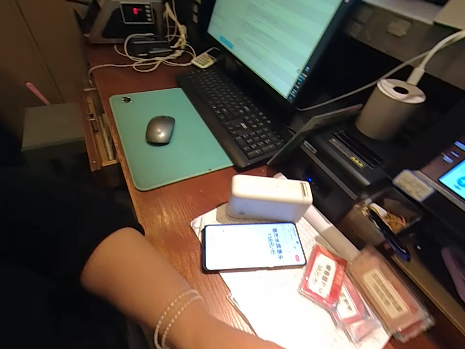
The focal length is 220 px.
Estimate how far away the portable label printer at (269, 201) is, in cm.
38.8
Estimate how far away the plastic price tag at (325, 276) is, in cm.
34.6
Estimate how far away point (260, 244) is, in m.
0.364
